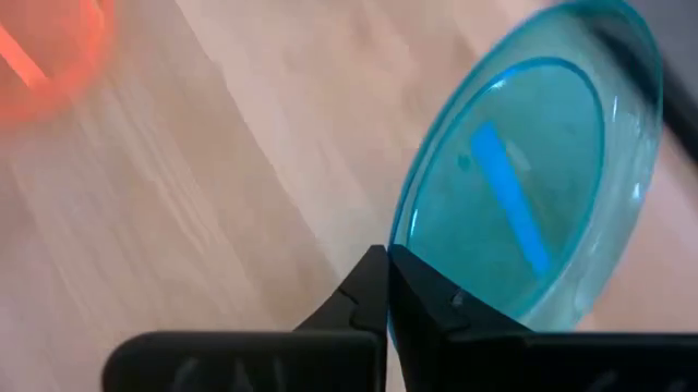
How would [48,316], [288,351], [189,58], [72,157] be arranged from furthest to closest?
[189,58] → [72,157] → [48,316] → [288,351]

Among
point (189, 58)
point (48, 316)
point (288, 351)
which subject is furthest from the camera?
point (189, 58)

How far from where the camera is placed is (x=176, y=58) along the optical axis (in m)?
0.248

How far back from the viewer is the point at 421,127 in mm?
263

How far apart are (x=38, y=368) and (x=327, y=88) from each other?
9.66 inches

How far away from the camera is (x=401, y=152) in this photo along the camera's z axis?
25.6cm

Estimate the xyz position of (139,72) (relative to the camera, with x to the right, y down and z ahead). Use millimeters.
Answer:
(-147, -87, 242)

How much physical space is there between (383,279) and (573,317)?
23.2cm

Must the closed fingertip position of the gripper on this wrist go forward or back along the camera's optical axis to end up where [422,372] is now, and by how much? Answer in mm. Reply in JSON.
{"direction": "back", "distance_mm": 39}

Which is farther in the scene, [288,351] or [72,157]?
[72,157]

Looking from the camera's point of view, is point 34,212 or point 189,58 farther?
point 189,58

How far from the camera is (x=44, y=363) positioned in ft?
0.642

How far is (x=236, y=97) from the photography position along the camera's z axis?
24.8cm

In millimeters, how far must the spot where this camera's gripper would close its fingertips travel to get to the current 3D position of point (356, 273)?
28

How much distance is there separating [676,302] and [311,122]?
0.991 ft

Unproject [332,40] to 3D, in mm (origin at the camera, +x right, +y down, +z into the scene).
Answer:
(-14, -121, 269)

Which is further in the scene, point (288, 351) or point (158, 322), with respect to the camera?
point (158, 322)

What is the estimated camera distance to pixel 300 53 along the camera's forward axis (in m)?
0.263

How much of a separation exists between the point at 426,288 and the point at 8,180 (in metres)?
0.269

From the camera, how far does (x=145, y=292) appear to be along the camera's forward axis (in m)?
0.211

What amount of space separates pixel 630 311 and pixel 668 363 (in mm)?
287

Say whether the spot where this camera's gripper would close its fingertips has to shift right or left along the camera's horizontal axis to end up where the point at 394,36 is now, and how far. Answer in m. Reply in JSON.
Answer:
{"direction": "right", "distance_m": 0.024}

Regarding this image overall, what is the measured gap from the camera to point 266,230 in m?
0.230

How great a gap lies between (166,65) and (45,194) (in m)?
0.113

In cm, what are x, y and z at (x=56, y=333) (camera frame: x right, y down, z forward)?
(-16.9, 7.8, 20.0)

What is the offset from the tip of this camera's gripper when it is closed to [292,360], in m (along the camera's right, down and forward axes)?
(-0.016, -0.002, -0.075)

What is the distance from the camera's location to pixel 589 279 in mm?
254
